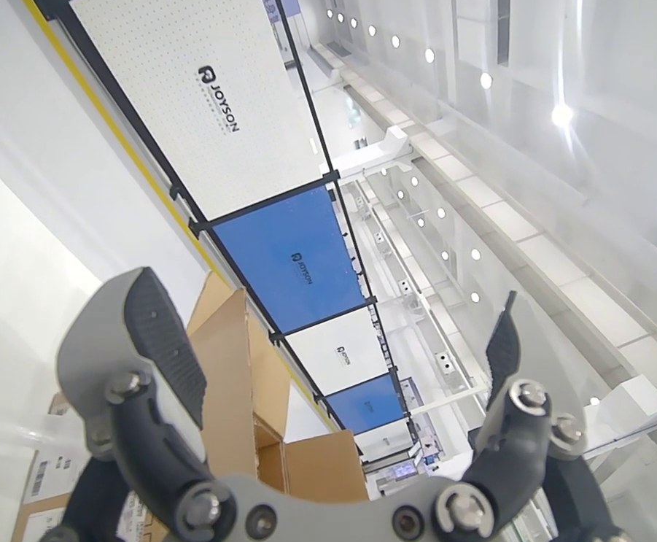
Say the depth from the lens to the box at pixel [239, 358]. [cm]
29.9 centimetres
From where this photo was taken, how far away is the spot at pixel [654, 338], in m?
7.014 metres
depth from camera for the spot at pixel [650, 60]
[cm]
603.6 centimetres
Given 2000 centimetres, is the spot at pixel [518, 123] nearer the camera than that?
Yes
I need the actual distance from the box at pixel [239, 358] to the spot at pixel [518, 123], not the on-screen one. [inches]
448.3 inches
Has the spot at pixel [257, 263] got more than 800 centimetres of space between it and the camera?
No
